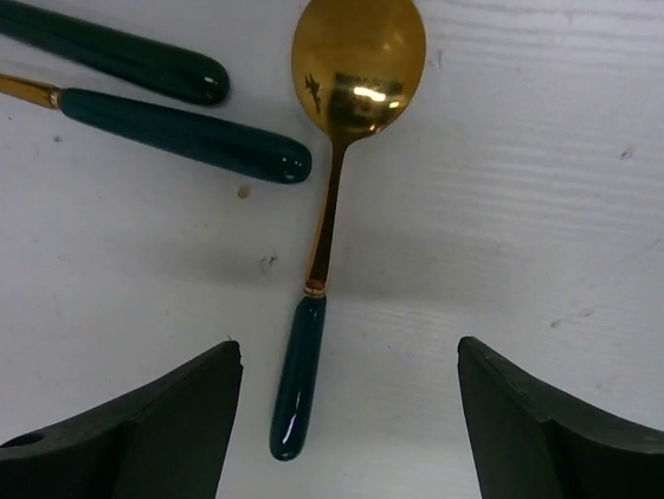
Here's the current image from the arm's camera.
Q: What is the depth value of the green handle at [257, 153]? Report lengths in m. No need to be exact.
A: Somewhere near 0.15 m.
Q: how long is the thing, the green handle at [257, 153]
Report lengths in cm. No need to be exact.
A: About 8 cm.
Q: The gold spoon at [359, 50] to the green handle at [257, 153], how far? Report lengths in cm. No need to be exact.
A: They're about 4 cm apart.
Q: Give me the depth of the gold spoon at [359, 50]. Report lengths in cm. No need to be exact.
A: 13 cm, roughly.
